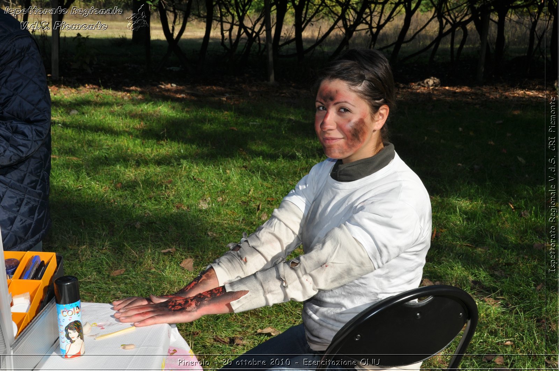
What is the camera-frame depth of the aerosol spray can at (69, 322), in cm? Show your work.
Edge pixels: (65, 275), (73, 357)
Physical size parallel to the image plane ≈ 23.8 cm
Size in pixels = √((73 − 65)² + (357 − 275)²) = 82 px
Focal length ≈ 490 px
Depth = focal length × physical size ÷ size in pixels = 490 × 23.8 ÷ 82 = 142.2 cm
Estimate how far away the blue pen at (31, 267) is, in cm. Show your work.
Edge pixels: (38, 255), (25, 279)
Physical size parallel to the image plane ≈ 8.6 cm
Size in pixels = √((38 − 25)² + (279 − 255)²) = 27 px
Depth = focal length × physical size ÷ size in pixels = 490 × 8.6 ÷ 27 = 156.1 cm
